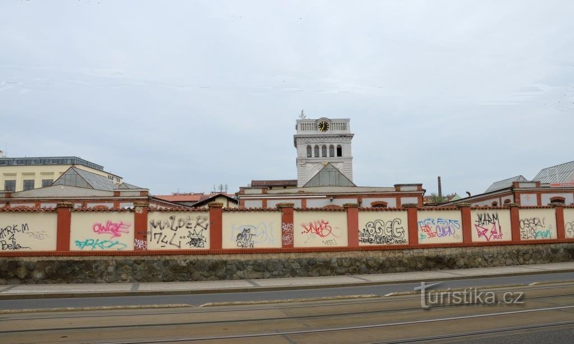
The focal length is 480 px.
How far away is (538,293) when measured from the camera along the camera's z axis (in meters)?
13.3

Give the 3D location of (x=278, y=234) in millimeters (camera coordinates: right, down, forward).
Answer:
(-363, 2610, 19953)

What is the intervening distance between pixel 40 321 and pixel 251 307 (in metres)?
4.80

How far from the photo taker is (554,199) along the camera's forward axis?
147 feet

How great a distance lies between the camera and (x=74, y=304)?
13.1m

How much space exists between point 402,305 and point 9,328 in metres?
8.73

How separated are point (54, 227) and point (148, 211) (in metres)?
3.54

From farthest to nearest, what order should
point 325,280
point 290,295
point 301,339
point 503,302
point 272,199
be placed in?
point 272,199 > point 325,280 > point 290,295 > point 503,302 > point 301,339

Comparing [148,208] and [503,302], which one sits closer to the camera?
[503,302]

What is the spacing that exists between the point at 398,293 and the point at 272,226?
7.28m

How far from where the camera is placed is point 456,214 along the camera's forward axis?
22141 millimetres

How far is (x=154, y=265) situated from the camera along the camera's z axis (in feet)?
60.6

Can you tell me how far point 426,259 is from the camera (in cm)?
2128

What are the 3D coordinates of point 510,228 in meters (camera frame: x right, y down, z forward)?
(10.69, 2.70, 22.86)

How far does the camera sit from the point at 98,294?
49.4 ft

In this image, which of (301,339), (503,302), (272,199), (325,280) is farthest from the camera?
(272,199)

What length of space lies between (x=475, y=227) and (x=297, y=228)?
28.3ft

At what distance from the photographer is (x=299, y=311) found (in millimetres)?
11312

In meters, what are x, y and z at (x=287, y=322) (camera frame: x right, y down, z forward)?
(0.01, 3.11, 9.84)

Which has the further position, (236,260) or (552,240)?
(552,240)

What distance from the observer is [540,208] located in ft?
77.5

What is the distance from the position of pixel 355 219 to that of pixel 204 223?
6.48m

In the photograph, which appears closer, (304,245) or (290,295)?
(290,295)
